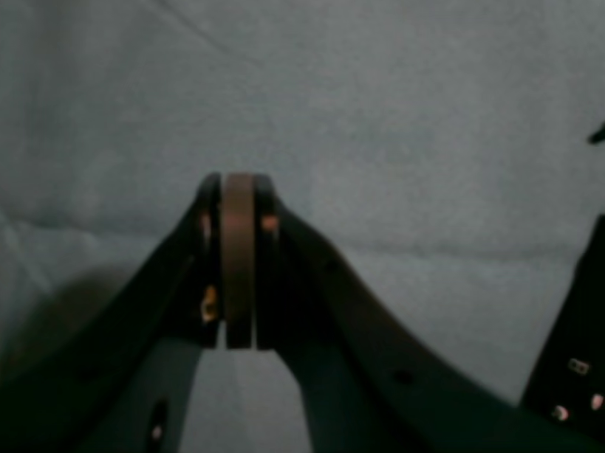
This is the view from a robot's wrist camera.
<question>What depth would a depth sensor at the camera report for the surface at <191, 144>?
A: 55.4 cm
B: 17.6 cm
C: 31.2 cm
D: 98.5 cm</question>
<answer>B: 17.6 cm</answer>
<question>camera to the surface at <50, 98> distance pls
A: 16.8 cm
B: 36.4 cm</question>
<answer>A: 16.8 cm</answer>
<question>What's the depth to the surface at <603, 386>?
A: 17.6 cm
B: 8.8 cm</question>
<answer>A: 17.6 cm</answer>
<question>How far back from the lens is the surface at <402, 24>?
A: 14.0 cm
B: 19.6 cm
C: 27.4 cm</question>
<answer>B: 19.6 cm</answer>
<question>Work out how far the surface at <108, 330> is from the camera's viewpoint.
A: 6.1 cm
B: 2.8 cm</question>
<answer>A: 6.1 cm</answer>
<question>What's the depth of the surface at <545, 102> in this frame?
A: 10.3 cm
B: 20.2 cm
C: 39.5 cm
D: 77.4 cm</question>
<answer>B: 20.2 cm</answer>
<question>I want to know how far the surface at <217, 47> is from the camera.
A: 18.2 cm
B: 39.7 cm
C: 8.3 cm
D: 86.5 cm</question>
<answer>A: 18.2 cm</answer>
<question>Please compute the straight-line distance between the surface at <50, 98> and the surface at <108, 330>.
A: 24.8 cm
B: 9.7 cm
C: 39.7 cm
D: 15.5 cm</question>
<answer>D: 15.5 cm</answer>
